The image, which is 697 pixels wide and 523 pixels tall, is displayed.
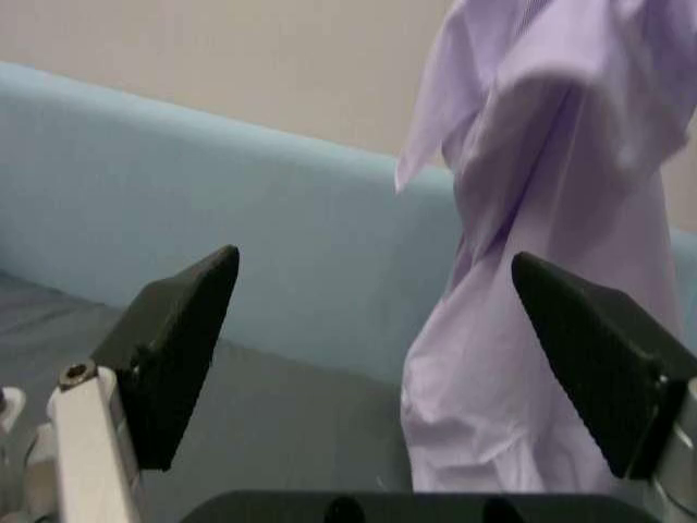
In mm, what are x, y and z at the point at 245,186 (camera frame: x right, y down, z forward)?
(-209, -121, 740)

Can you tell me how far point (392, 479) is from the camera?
0.515 metres

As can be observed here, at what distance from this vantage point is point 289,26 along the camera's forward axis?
707mm

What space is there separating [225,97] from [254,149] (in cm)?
12.7

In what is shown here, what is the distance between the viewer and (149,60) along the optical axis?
2.506ft

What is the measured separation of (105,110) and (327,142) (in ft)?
1.517

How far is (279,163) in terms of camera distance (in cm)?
73.2

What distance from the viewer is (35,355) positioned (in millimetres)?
619

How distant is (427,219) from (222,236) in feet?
1.423

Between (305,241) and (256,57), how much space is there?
0.303m

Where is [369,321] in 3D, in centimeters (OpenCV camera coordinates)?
(5.5, 9.8, 79.8)

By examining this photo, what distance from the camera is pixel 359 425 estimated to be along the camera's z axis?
23.97 inches

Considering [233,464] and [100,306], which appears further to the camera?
[100,306]

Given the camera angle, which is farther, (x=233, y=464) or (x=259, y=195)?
(x=259, y=195)

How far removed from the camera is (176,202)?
2.464ft

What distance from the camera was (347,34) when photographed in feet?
2.299

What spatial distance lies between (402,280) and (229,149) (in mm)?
412

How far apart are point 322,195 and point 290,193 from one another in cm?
7.1

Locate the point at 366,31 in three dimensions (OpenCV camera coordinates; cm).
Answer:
(4.2, -34.5, 69.5)

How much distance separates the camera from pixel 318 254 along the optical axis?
782 mm
